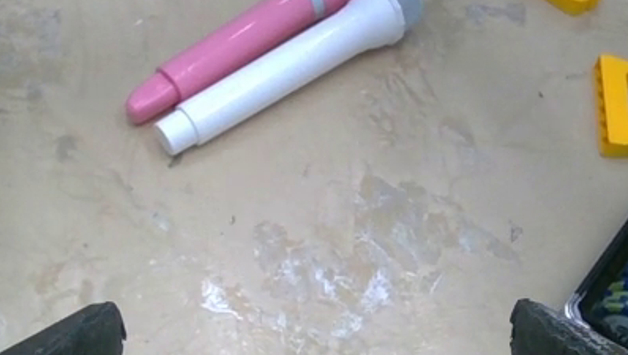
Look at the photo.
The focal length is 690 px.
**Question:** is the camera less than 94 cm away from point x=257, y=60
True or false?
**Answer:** True

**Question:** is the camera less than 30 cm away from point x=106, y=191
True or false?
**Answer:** False

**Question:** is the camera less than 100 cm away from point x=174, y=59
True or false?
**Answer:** True

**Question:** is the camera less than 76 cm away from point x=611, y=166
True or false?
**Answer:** True

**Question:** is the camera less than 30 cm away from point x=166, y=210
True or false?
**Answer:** False

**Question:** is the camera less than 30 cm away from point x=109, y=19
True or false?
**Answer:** False

